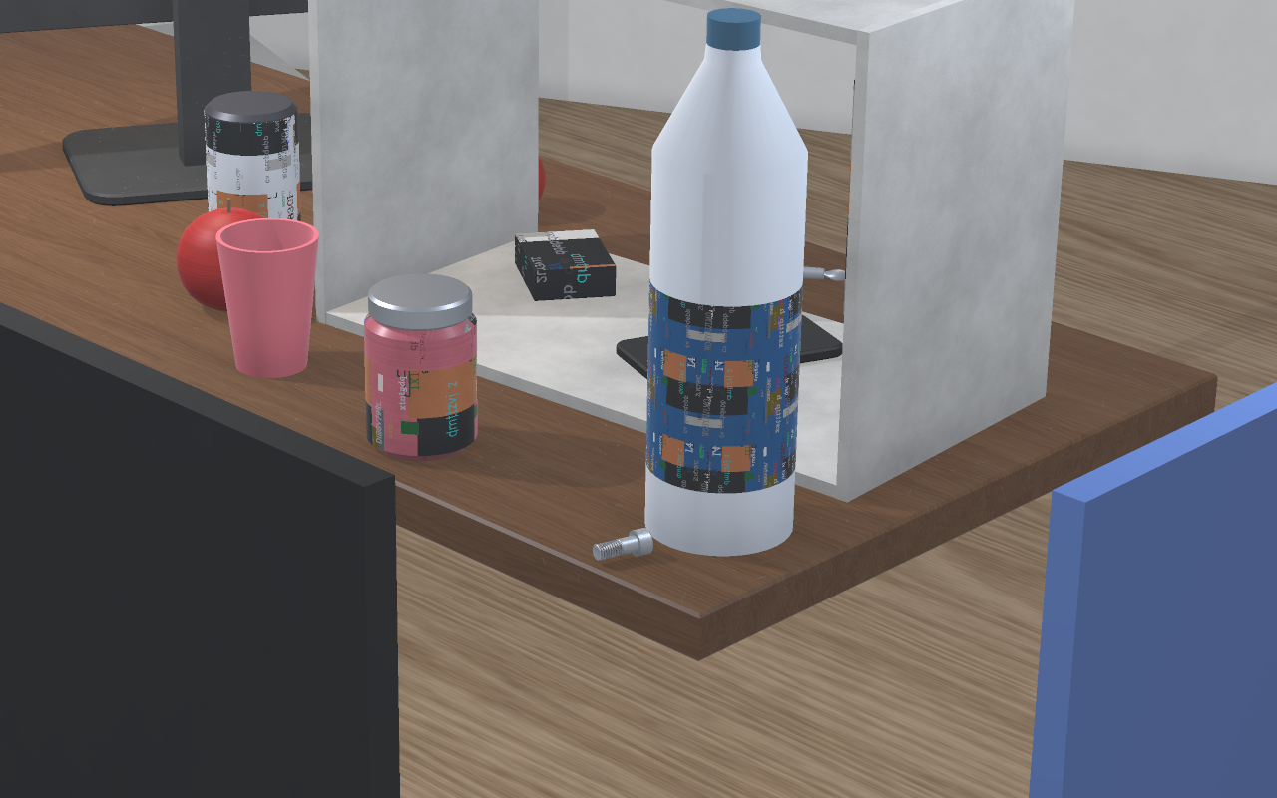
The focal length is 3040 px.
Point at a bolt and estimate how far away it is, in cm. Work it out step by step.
Position in the image: (626, 545)
Edge pixels: (594, 553), (653, 538)
Size in pixels = √((653 - 594)² + (553 - 538)²) = 61 px
True size ≈ 3.6 cm
Distance = focal length · true size / size in pixels = 3040 · 3.6 / 61 = 179.4 cm
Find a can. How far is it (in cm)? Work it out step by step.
Position in the image: (253, 154)
Edge pixels: (205, 157), (298, 155)
Size in pixels = √((298 - 205)² + (157 - 155)²) = 93 px
True size ≈ 6.5 cm
Distance = focal length · true size / size in pixels = 3040 · 6.5 / 93 = 212.5 cm
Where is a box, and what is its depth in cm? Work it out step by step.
Position in the image: (565, 264)
Edge pixels: (517, 268), (613, 262)
Size in pixels = √((613 - 517)² + (268 - 262)²) = 96 px
True size ≈ 7.0 cm
Distance = focal length · true size / size in pixels = 3040 · 7.0 / 96 = 221.7 cm
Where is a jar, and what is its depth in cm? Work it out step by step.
Position in the image: (420, 367)
Edge pixels: (420, 273), (420, 460)
Size in pixels = 460 - 273 = 187 px
True size ≈ 11.6 cm
Distance = focal length · true size / size in pixels = 3040 · 11.6 / 187 = 188.6 cm
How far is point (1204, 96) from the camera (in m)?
4.449
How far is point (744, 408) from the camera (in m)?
1.731
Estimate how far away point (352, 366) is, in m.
2.024
